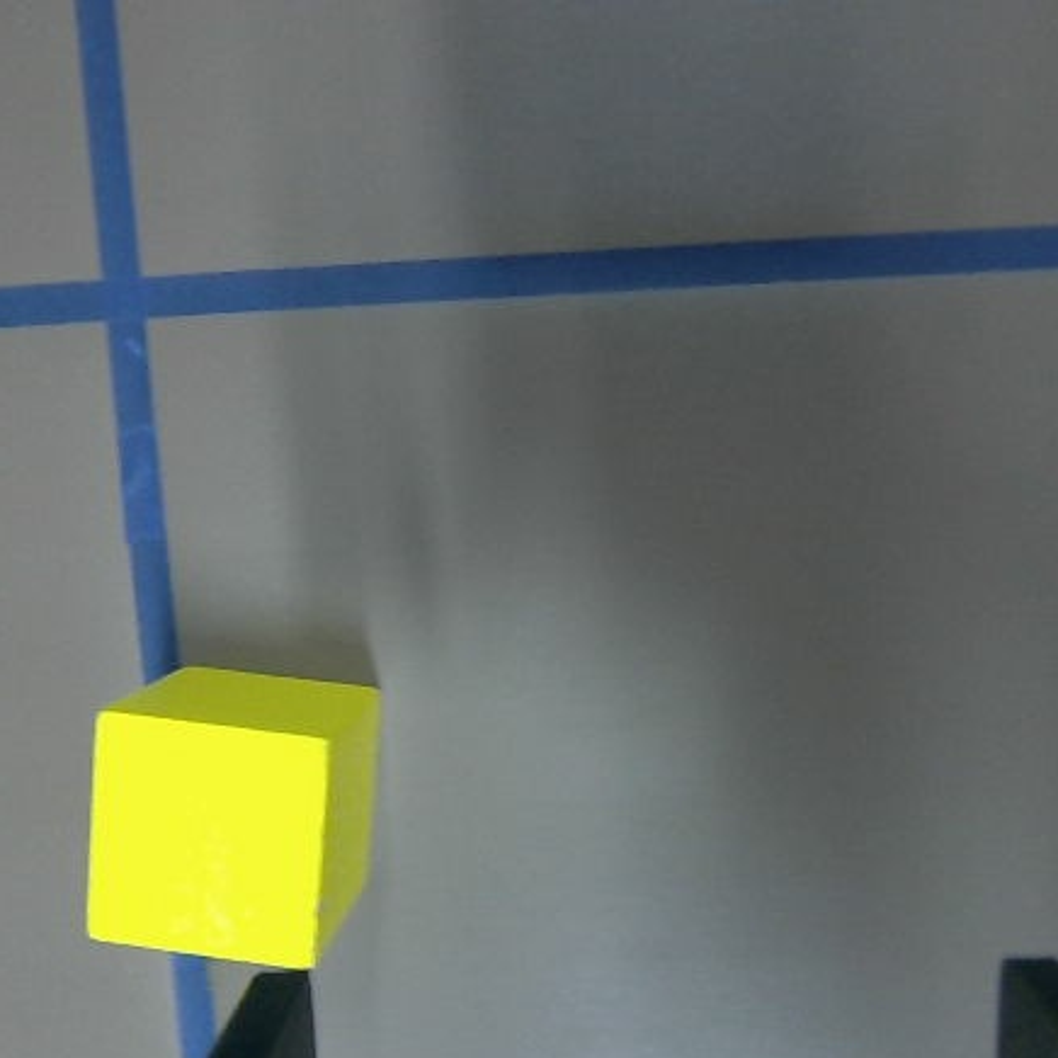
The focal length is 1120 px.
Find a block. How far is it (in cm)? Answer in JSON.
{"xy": [229, 775], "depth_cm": 23.6}
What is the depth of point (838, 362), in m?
0.263
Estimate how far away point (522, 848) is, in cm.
28.3
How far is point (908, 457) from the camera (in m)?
0.265
